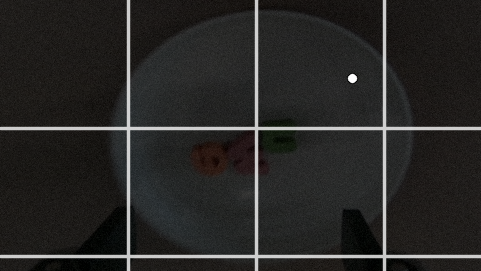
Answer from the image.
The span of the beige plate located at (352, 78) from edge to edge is 199 millimeters.
